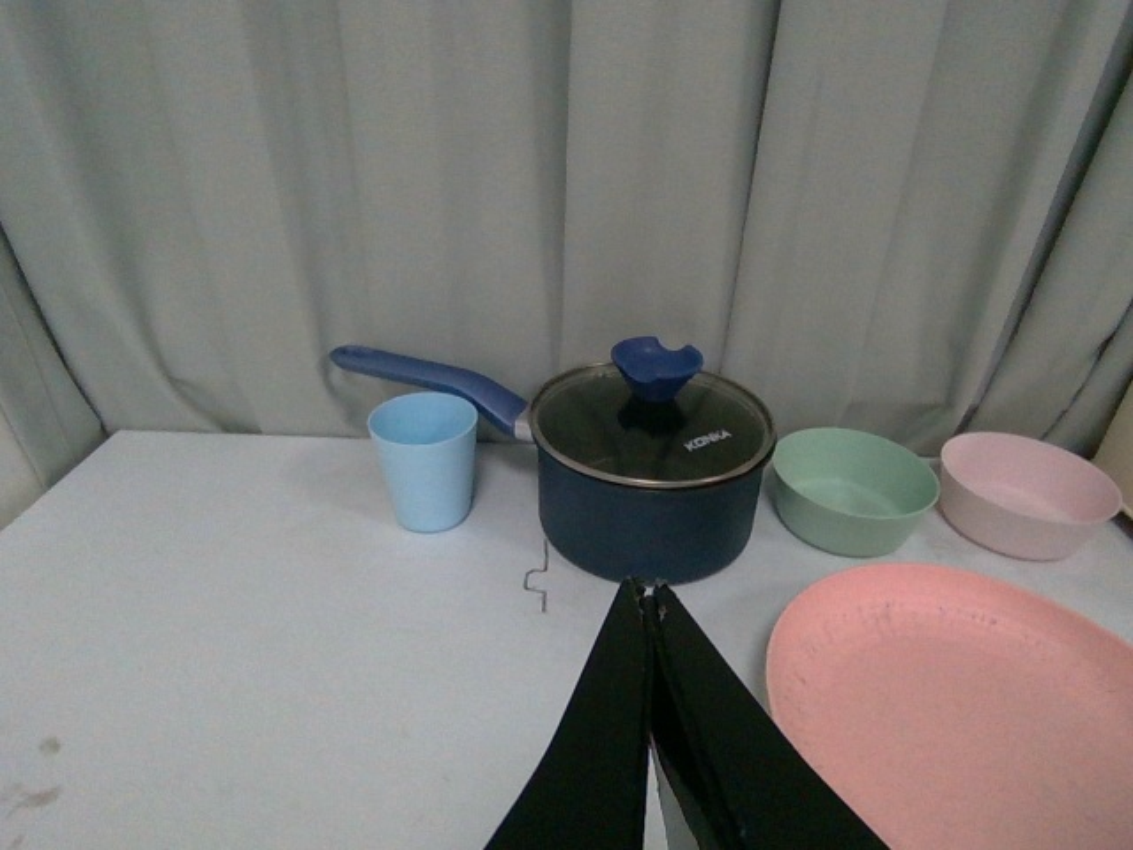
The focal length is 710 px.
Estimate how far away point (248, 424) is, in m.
0.63
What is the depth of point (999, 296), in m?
0.52
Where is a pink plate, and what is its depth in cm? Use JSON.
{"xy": [958, 703], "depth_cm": 39.4}
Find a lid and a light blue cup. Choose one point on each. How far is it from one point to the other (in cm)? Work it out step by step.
Lid: pixel (710, 434), depth ≈ 46.3 cm
Light blue cup: pixel (431, 503), depth ≈ 50.7 cm
Difference across the image ≈ 19.7 cm
Depth difference = 50.7 - 46.3 = 4.4 cm
Distance = √(difference across the image² + depth difference²) = √(19.7² + 4.4²) = 20.2 cm
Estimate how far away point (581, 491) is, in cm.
45.0
